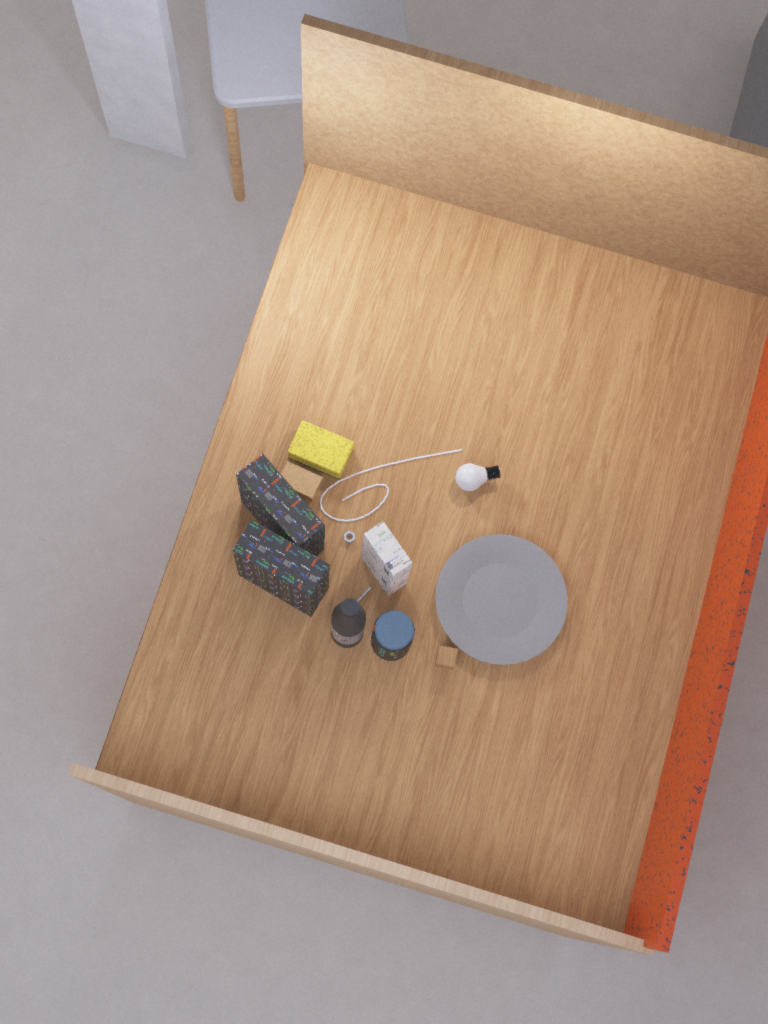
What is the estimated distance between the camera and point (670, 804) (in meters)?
2.320

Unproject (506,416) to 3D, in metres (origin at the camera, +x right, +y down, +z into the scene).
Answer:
(0.233, -0.182, 2.620)

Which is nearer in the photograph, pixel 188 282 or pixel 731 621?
pixel 731 621

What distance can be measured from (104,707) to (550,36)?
2045 millimetres

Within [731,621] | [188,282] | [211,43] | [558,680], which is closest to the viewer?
[731,621]

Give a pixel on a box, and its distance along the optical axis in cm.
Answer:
(302, 480), 254.3 cm

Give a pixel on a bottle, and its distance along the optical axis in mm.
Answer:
[348, 623], 2325 mm

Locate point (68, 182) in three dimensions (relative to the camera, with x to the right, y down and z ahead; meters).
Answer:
(-0.782, -0.817, 3.414)

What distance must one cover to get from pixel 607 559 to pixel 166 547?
1.112 meters

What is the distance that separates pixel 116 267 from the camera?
3360mm

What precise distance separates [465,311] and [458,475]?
1.138 ft

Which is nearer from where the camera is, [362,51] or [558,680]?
[362,51]

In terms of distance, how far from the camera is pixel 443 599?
250.5 centimetres

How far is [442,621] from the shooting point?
249.1 centimetres

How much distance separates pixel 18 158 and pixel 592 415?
168.1 centimetres

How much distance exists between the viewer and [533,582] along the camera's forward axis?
2533mm

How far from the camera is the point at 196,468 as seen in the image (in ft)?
10.620

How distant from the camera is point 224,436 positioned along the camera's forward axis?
258.3cm

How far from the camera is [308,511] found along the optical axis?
236.6 centimetres
